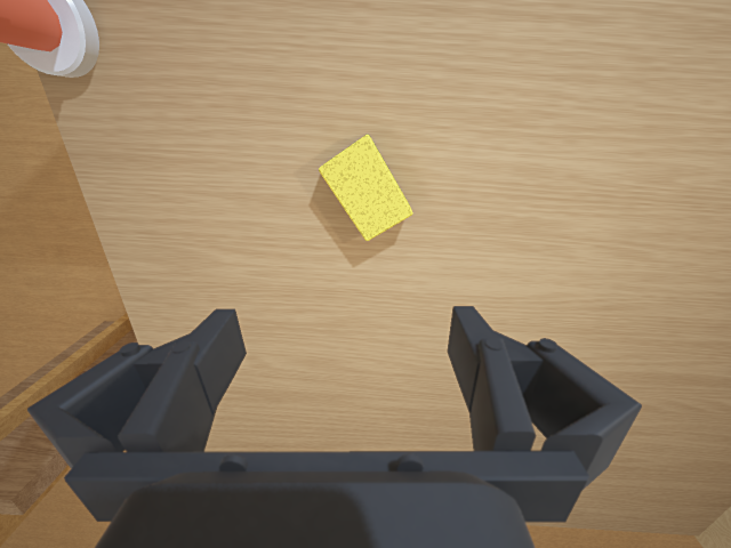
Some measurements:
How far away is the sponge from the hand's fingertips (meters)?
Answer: 0.258 m
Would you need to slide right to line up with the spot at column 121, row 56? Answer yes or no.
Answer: No
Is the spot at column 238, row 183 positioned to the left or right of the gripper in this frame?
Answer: Left
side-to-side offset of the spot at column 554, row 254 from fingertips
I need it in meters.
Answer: Right 0.261 m
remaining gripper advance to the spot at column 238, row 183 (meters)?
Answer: 0.298 m
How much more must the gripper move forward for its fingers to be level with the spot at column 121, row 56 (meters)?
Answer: 0.300 m
